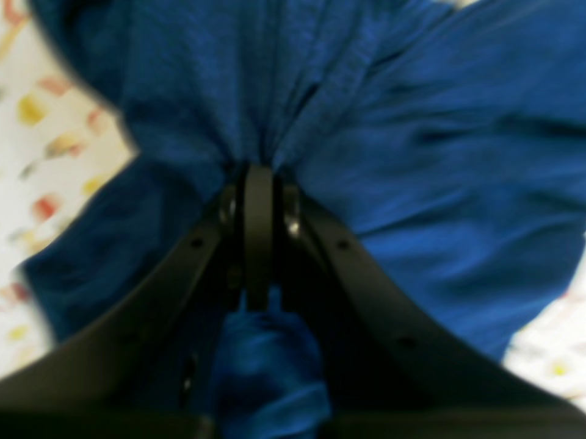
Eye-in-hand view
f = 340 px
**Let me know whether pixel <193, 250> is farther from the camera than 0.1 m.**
no

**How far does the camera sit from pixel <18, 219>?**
0.166 m

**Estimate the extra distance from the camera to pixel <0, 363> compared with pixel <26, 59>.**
0.035 m

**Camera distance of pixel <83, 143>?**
0.159 m

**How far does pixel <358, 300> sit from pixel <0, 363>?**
0.231 m

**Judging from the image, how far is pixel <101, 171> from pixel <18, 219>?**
0.055 m

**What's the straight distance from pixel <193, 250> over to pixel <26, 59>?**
0.150 m

